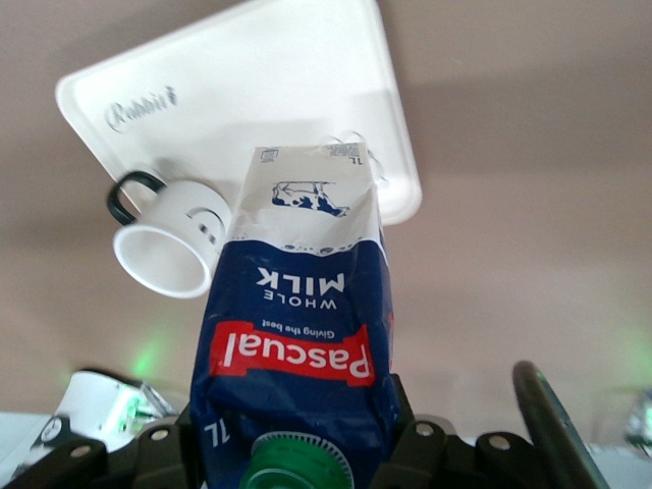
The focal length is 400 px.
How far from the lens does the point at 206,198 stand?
1.312 ft

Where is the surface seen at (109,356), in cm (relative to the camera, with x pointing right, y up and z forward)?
(-41.8, -21.0, 74.8)

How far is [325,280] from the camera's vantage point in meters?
0.160

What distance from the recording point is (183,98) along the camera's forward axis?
0.354 meters

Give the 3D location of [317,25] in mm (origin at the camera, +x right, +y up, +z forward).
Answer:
(-8, 166, 296)

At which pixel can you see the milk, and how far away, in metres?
[301,306], 0.148 metres

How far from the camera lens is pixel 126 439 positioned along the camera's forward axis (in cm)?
77.6

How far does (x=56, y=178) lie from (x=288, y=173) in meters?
0.374

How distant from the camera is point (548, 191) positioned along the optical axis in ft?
1.184

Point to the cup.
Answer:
(172, 245)

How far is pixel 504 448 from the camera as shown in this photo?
0.332 ft

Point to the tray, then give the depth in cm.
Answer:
(254, 83), 33.4 cm

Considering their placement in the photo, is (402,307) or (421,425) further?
(402,307)

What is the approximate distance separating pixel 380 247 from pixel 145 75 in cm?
29.3

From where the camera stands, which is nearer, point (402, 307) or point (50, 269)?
point (402, 307)

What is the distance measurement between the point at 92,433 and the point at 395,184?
2.395 ft

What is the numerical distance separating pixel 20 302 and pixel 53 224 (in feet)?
0.841

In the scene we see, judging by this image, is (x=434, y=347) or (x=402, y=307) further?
(x=434, y=347)

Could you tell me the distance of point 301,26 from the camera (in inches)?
11.74

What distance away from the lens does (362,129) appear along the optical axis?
345 mm
